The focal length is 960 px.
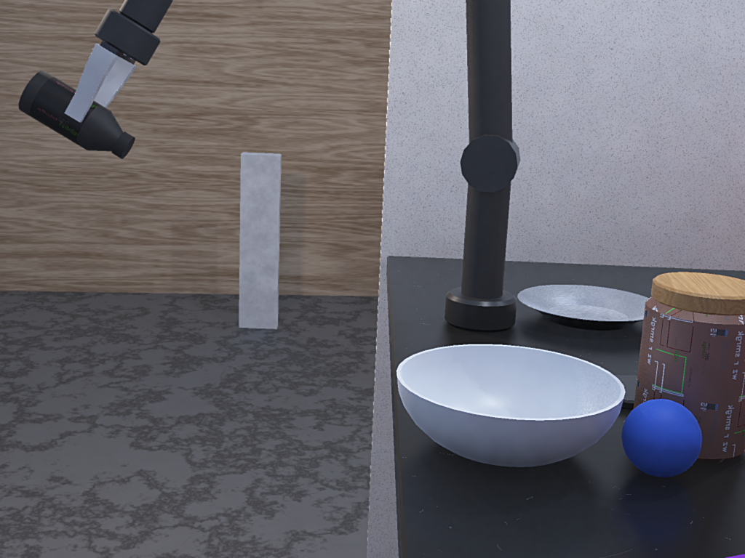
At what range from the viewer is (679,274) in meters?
0.77

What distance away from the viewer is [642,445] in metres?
0.69

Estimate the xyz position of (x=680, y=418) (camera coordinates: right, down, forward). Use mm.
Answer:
(220, 100, 686)

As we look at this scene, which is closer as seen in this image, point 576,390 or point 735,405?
point 735,405

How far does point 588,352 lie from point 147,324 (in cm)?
258.0

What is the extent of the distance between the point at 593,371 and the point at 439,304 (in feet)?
1.34

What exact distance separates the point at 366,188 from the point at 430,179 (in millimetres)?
2393

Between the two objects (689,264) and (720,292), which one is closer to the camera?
(720,292)

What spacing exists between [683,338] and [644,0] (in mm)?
787

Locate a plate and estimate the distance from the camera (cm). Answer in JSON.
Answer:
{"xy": [586, 306], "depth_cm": 117.7}

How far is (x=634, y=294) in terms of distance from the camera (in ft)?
3.86

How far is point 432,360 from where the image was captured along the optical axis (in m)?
0.80

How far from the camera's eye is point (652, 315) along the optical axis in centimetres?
73.9

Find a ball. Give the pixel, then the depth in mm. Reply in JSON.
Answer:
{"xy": [661, 438], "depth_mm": 680}

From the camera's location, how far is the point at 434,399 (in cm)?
78.7

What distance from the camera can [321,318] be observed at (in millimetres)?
3542

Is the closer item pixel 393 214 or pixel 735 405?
pixel 735 405

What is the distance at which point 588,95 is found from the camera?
138.4 centimetres

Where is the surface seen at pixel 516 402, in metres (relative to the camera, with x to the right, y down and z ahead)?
(0.121, 0.104, 0.805)
